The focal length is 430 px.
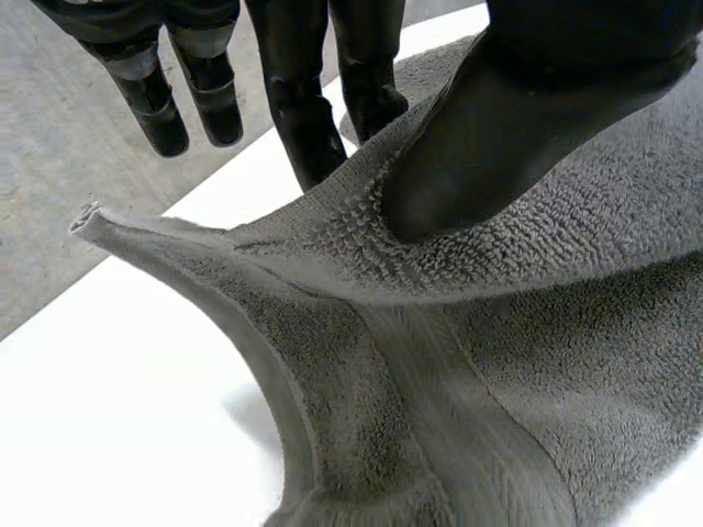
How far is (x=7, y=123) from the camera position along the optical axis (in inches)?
21.92

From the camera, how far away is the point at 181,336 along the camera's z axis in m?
0.43

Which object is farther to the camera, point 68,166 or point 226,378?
point 68,166

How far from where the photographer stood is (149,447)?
34.1cm

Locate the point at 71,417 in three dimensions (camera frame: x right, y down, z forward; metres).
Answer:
(-0.256, 0.137, 0.389)

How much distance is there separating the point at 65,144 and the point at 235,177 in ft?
0.77

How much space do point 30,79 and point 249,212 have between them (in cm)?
33.4

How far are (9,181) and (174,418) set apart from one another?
446 mm

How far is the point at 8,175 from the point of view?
0.57 meters

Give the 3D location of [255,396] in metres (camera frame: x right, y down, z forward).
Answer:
(-0.081, 0.109, 0.360)

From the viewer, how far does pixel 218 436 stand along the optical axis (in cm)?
33.9

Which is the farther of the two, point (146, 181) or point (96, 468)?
point (146, 181)

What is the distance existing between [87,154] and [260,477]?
54.7 centimetres

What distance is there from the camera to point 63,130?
1.956 ft

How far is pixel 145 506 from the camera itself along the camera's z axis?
0.31 meters

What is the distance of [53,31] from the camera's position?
570mm

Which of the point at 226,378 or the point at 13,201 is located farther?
the point at 13,201

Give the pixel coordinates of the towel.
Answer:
(494, 374)
